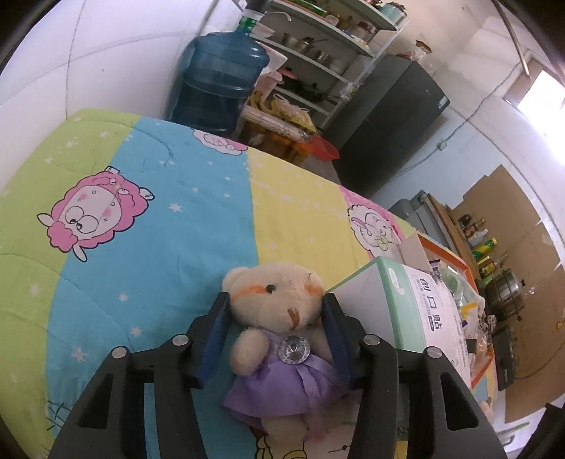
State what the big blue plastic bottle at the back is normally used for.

It is normally used for storing and dispensing drinking water.

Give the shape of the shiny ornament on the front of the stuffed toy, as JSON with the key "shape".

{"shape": "round"}

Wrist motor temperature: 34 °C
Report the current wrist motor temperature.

It's 34 °C.

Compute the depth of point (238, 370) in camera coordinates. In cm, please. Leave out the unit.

8.7

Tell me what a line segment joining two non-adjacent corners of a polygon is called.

It is called a diagonal.

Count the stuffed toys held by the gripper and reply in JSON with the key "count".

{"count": 1}

